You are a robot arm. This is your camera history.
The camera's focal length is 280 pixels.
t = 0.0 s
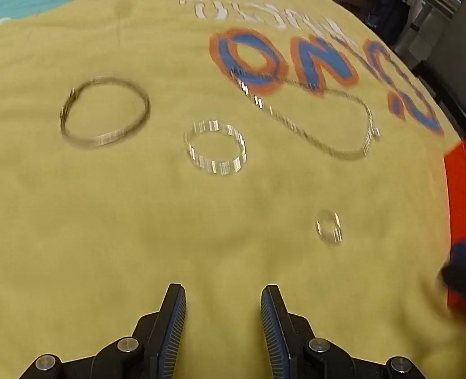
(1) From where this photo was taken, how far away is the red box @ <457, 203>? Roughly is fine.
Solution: 0.22 meters
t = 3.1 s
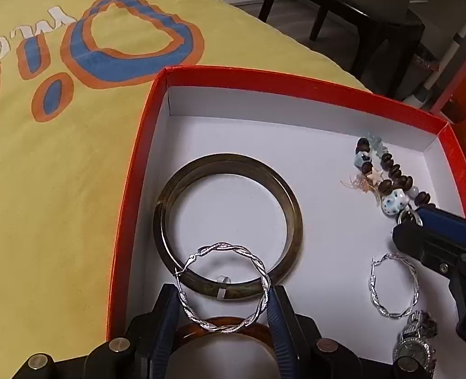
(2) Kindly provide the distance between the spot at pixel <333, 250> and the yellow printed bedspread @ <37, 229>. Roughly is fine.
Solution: 0.16 meters
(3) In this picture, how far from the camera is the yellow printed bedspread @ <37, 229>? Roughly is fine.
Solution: 0.12 meters
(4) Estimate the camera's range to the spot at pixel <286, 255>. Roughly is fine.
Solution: 0.13 meters
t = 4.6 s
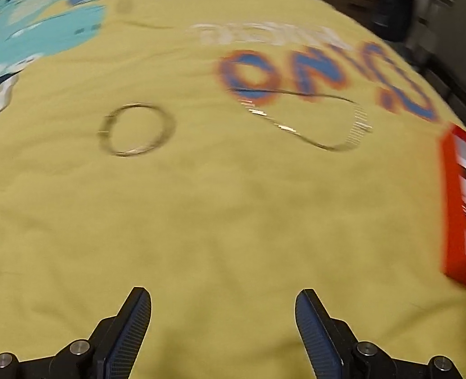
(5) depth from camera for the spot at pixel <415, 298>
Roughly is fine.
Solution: 0.18 meters
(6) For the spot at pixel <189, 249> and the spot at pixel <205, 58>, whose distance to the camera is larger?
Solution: the spot at pixel <205, 58>
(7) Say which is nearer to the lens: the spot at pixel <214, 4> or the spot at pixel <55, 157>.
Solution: the spot at pixel <55, 157>
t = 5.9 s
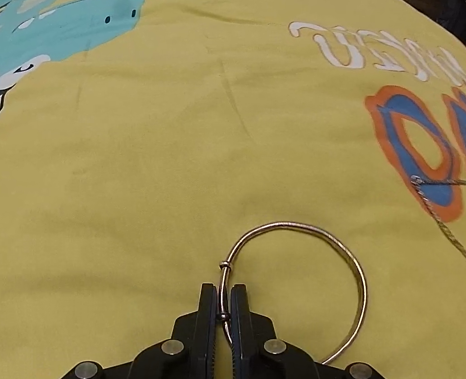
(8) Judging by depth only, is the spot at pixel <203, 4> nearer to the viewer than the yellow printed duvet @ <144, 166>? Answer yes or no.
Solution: no
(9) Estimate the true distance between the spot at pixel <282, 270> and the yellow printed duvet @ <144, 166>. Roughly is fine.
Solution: 0.09 meters
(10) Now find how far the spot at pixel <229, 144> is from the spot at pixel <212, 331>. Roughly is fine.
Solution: 0.10 meters
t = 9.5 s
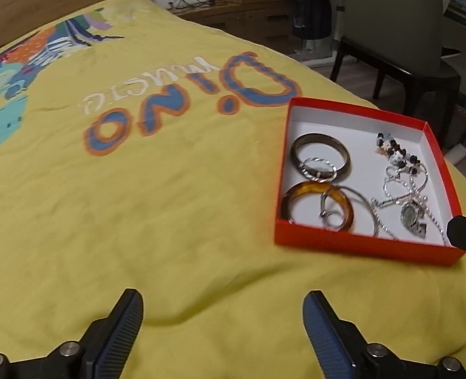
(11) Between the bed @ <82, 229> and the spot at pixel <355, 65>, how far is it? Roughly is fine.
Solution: 1.97 meters
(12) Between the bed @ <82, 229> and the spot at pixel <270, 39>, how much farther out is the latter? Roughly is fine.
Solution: 1.40 meters
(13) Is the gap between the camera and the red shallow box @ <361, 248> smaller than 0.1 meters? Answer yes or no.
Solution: no
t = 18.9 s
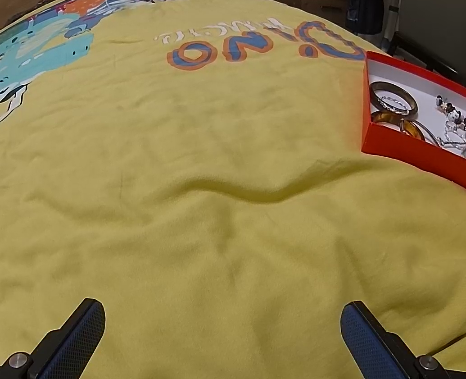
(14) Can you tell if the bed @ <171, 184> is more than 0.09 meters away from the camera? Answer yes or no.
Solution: yes
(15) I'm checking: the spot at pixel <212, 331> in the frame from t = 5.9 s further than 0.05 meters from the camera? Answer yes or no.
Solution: yes
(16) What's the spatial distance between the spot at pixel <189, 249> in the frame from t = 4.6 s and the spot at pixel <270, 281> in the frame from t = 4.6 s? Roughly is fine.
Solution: 0.06 meters
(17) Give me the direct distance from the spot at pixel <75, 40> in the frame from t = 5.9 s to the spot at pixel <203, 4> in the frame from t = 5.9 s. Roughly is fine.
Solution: 0.16 meters
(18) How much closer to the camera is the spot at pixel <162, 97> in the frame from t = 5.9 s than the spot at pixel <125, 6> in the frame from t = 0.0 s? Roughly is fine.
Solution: 0.11 meters
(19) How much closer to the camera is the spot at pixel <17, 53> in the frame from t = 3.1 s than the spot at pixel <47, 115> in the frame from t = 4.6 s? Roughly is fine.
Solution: 0.06 meters
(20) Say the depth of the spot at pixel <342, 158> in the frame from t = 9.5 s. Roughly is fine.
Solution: 0.32 meters
